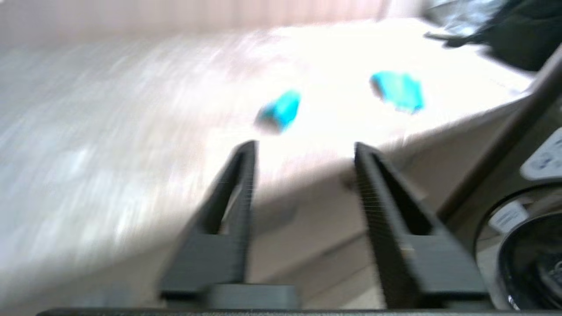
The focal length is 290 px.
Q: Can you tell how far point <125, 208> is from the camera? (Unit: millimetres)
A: 314
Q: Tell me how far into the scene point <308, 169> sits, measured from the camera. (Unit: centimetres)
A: 39.6
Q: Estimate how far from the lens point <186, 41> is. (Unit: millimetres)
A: 661
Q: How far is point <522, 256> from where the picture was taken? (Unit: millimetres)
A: 808
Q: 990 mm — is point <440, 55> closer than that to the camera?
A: yes
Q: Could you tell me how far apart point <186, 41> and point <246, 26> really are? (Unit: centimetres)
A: 16.9
